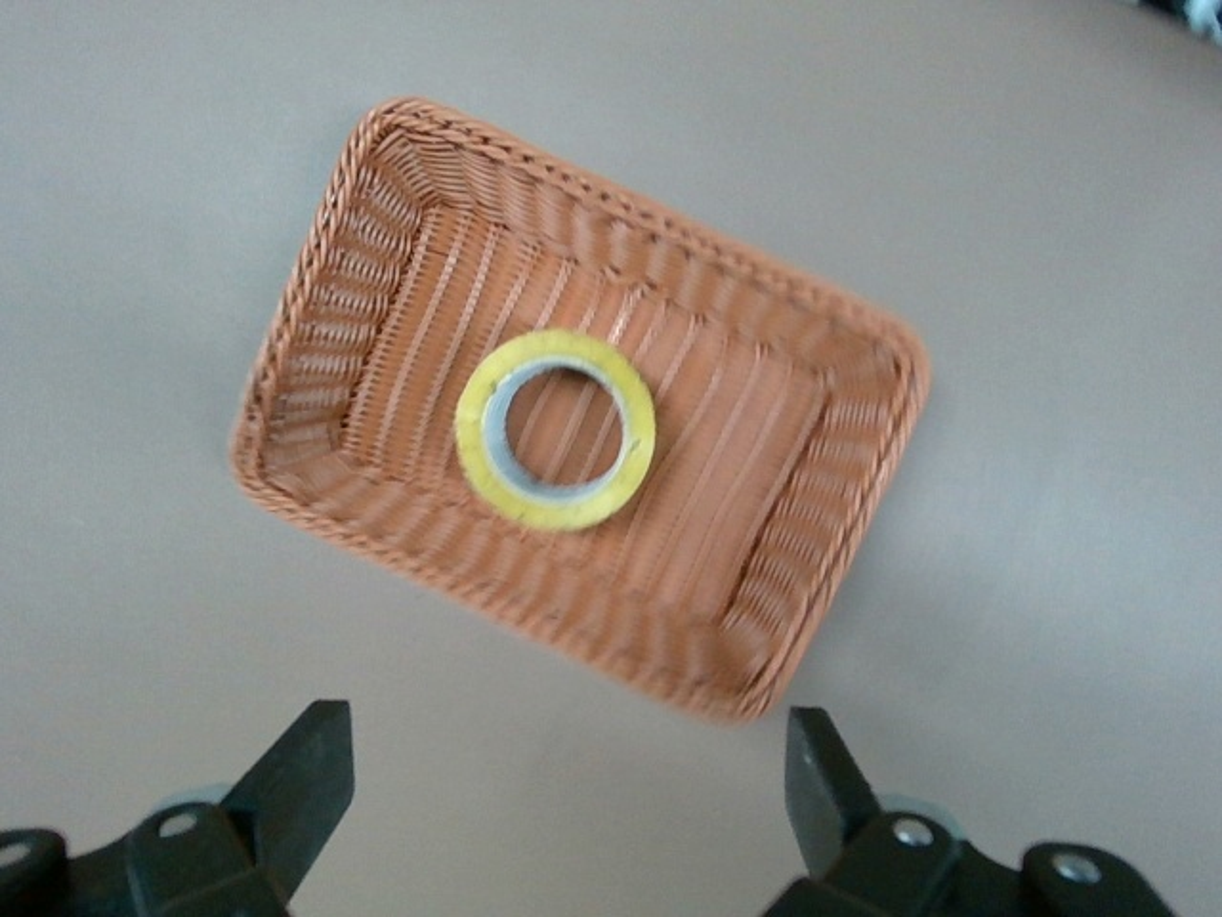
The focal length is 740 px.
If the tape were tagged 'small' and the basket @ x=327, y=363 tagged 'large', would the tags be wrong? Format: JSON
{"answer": "no"}

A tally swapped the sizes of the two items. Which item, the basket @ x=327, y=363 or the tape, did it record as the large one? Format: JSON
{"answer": "the tape"}

